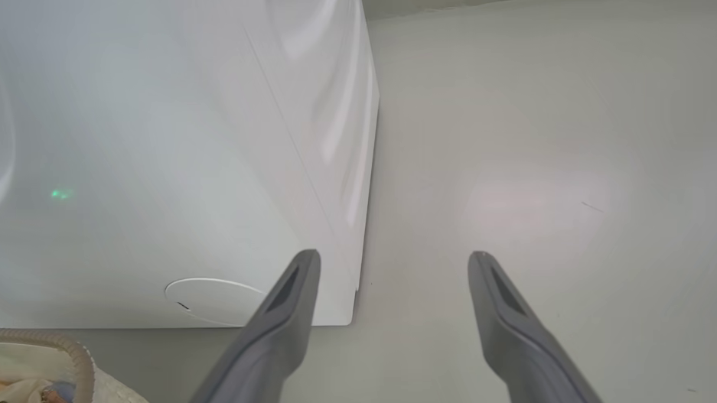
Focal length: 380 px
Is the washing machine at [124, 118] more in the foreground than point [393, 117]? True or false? true
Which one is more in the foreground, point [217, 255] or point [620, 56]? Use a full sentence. Of point [217, 255] and point [620, 56], the lower depth value goes to point [217, 255].
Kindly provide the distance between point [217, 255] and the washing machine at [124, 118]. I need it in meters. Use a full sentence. Point [217, 255] and the washing machine at [124, 118] sit about 0.127 m from each other.
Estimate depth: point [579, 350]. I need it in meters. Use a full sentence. In this image, the depth of point [579, 350] is roughly 0.338 m.
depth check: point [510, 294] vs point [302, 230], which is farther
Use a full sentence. Of point [510, 294] and point [302, 230], the one sitting further away is point [302, 230].
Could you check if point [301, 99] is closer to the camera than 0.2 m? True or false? false
